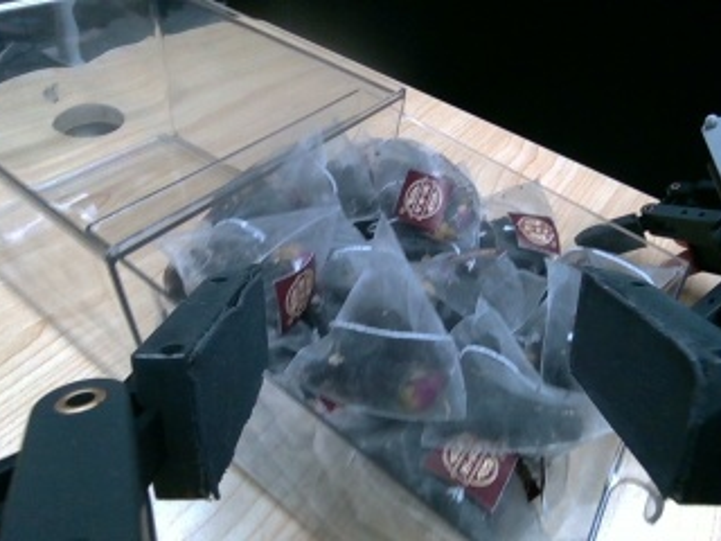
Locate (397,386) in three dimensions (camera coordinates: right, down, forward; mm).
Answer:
(10, 32, 135)

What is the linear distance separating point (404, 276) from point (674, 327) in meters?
0.075

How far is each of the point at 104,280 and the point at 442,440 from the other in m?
0.110

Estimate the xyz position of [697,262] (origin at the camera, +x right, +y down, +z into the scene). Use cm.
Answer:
(20.1, -0.5, 28.4)

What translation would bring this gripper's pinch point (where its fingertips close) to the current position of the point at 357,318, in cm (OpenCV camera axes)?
(-1.3, 0.6, 2.7)

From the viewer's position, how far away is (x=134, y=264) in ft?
0.472

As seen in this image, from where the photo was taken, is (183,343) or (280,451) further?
(280,451)

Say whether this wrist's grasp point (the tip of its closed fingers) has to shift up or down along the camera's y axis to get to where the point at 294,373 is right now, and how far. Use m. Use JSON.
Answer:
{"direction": "down", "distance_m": 0.022}

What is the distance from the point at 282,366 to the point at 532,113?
2.470 ft

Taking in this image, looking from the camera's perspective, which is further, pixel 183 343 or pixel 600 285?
pixel 600 285

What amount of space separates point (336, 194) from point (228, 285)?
0.113m

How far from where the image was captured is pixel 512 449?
132mm

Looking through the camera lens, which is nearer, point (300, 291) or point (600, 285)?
point (600, 285)

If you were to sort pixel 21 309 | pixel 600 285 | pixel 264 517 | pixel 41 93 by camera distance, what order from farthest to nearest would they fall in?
pixel 41 93 > pixel 21 309 > pixel 264 517 > pixel 600 285

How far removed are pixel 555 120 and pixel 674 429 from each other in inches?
30.62

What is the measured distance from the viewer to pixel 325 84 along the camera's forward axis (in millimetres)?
259

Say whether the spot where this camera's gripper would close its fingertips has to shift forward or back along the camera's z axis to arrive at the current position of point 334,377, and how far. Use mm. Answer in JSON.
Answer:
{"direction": "forward", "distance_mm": 25}

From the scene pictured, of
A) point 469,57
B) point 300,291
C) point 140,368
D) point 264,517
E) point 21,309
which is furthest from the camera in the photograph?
point 469,57

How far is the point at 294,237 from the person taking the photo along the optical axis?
152 mm

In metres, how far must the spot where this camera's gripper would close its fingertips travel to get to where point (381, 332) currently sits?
0.024

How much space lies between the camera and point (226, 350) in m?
0.081

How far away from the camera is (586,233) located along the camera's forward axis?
0.199m

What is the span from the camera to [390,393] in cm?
13.5

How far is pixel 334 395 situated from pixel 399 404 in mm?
18

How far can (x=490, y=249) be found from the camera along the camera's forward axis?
17.8 cm

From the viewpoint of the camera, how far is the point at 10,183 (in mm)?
156

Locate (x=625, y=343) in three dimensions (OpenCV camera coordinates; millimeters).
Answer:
(46, 13, 84)
